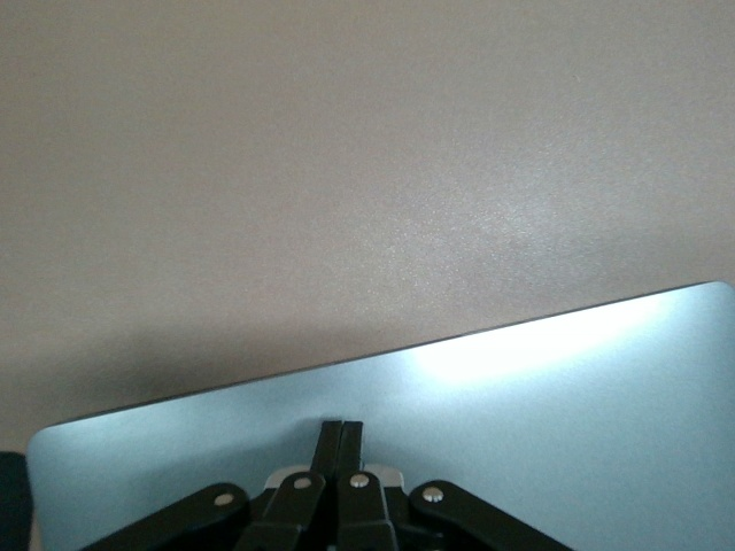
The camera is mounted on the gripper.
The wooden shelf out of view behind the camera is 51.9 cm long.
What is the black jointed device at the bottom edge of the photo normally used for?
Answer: Gripping and holding objects
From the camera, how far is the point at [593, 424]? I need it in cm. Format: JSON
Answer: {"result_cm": 19.2}
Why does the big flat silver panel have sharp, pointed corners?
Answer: The flat silver panel's visible corners are actually rounded, not sharp and pointed.
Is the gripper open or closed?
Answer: Closed
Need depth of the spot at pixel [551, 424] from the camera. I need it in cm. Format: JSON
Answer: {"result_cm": 19.1}
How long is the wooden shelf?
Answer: The wooden shelf is 51.9 cm long.
